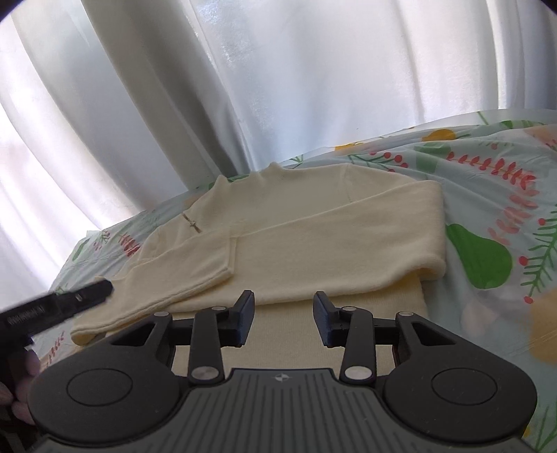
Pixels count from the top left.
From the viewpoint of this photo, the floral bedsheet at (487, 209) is 20.7 centimeters away.
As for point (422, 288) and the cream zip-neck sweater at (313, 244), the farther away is the cream zip-neck sweater at (313, 244).
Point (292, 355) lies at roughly 19.3 centimeters from the camera.
